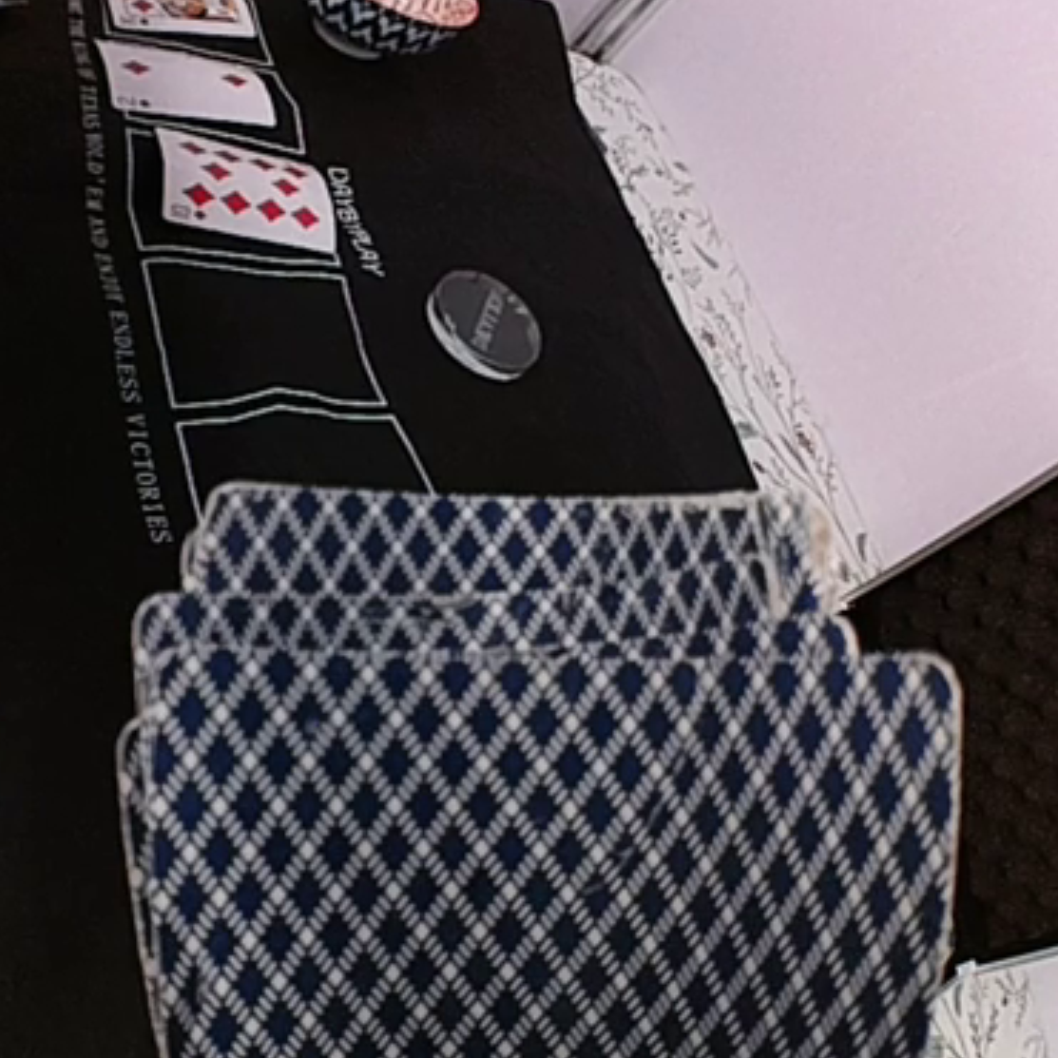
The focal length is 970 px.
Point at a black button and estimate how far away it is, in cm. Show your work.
Position in the image: (486, 323)
Endpoints: (439, 281), (528, 370)
Apparent size = sqrt((528 - 439)**2 + (370 - 281)**2) = 126 px
Actual size ~ 6.1 cm
Depth = focal length * actual size / apparent size = 970 * 6.1 / 126 = 47.0 cm
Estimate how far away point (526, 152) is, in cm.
56.3
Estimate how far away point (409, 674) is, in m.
0.062
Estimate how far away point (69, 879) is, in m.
0.247
